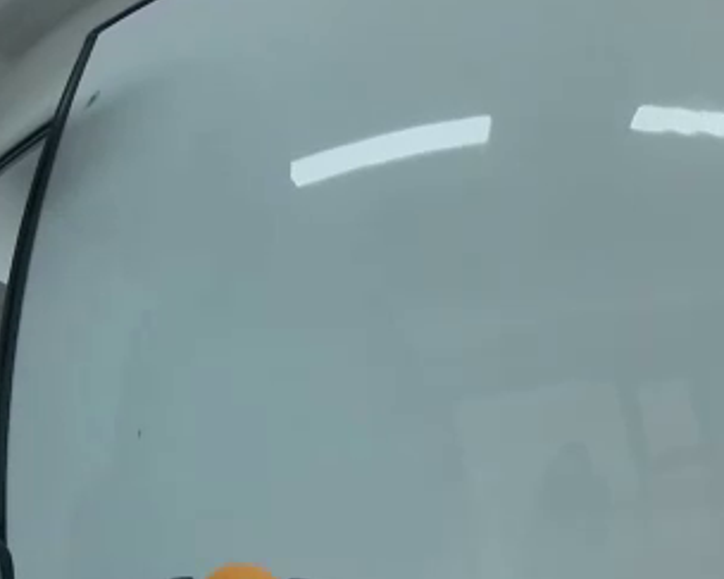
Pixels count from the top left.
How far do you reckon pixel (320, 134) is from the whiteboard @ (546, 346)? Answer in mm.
153 mm.
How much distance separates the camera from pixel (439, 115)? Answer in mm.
204 mm.
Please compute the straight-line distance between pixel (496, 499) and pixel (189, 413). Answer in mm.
132 mm.
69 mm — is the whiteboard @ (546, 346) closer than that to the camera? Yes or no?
No.
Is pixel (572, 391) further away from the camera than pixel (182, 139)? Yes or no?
No.
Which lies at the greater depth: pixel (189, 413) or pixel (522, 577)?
Pixel (189, 413).
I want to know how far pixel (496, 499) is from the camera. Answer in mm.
120 mm.
